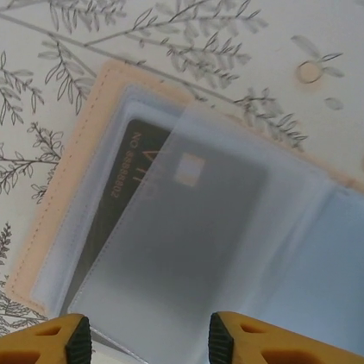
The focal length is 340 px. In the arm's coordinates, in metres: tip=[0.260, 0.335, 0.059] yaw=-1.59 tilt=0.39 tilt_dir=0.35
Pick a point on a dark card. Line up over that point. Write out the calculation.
Dark card: pixel (117, 198)
Where the gripper would land: (165, 283)
Offset right in the image: about -0.018 m
Offset up in the image: about 0.034 m
Image right, in the arm's axes = (cos(yaw), sin(yaw)) = (cos(-1.59), sin(-1.59)) = (-0.019, -1.000)
Image up, in the arm's axes = (-sin(yaw), cos(yaw)) = (1.000, -0.019)
Move = offset right * image right + offset up * image up = -0.018 * (-0.019, -1.000) + 0.034 * (1.000, -0.019) = (0.034, 0.017) m
New position = tip + move = (0.260, 0.335) + (0.034, 0.017) = (0.294, 0.352) m
Distance to move = sqrt(0.034^2 + 0.017^2) = 0.038 m
Lined up to begin with (within 0.02 m)? 0.038 >= 0.02, so no
